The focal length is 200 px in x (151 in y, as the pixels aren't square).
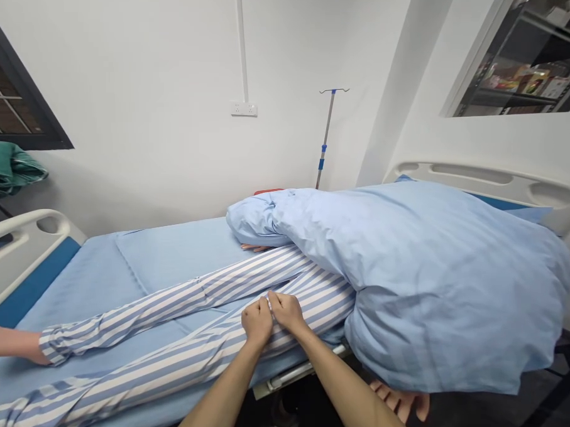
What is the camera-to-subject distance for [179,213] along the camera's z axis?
4.959ft

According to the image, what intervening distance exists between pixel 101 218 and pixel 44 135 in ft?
2.359

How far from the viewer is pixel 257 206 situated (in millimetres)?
770

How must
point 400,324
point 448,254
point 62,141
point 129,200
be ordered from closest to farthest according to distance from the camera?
1. point 400,324
2. point 448,254
3. point 62,141
4. point 129,200

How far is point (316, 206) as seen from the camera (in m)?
0.601

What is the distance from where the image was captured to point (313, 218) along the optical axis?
56.1cm

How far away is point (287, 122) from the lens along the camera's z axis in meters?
1.385

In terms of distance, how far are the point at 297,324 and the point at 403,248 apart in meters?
0.299

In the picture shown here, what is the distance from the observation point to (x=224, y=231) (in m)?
0.995

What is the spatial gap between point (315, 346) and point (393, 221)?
38.8 centimetres

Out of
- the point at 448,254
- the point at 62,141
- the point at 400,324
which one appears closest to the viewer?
the point at 400,324

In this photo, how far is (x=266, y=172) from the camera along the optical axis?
1.504 meters

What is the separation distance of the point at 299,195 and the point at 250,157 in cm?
92.3

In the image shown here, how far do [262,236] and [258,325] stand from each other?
1.325ft

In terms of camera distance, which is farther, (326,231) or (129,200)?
(129,200)

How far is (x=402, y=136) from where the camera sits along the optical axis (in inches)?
58.83

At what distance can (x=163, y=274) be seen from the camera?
685 millimetres

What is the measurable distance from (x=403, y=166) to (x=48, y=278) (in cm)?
210.2

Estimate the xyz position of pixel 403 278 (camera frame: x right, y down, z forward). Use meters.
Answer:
(0.218, 0.159, 0.371)

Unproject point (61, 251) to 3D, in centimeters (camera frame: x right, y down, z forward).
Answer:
(-88.5, 19.9, 71.7)

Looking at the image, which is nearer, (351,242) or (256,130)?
(351,242)

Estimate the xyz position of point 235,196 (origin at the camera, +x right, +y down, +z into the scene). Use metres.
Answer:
(-0.404, -0.183, 1.561)

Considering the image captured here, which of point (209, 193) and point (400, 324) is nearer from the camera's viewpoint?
point (400, 324)
